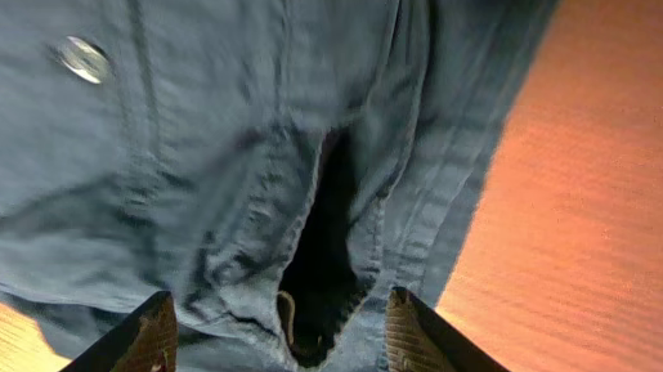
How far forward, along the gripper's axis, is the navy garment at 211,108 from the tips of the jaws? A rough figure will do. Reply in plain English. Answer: Counting only the direction the gripper points, the navy garment at 211,108 is ahead of the jaw tips by 12 centimetres.
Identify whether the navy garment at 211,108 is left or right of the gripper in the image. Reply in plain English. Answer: Compared with the jaws, the navy garment at 211,108 is off to the left.
